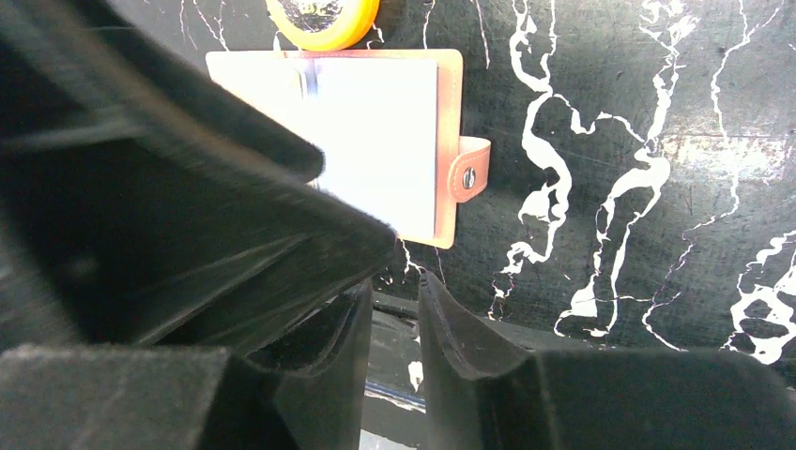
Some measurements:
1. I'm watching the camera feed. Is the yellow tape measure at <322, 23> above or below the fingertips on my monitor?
above
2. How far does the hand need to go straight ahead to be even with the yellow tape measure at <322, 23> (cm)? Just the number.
11.7
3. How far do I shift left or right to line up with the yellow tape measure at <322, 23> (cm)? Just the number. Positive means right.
-3.3
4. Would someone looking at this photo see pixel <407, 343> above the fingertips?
no
